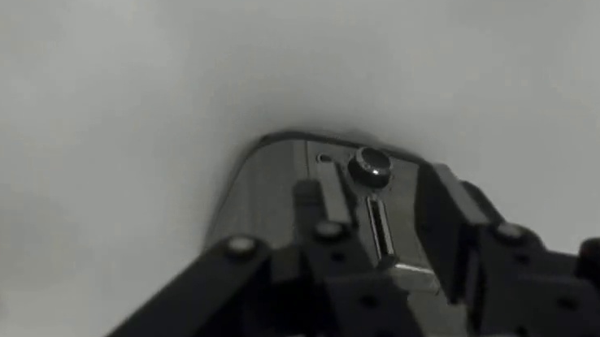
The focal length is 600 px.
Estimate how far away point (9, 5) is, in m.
0.368
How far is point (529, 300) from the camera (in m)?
0.099
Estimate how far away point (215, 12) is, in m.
0.373
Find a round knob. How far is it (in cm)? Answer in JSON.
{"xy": [370, 165], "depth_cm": 38.0}
